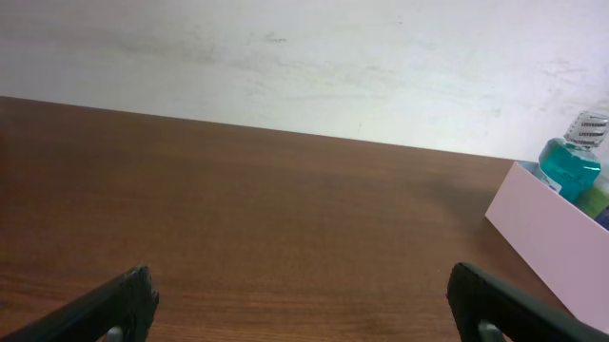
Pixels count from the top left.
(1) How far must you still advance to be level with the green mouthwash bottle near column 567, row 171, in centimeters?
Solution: 24.2 cm
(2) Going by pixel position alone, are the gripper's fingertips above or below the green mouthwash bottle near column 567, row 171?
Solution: below
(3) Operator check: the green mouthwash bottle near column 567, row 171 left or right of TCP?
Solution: right
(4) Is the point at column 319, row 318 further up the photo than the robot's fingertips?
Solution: no
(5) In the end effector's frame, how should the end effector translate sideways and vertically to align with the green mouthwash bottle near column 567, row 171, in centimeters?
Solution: 29.9 cm right, 8.1 cm down
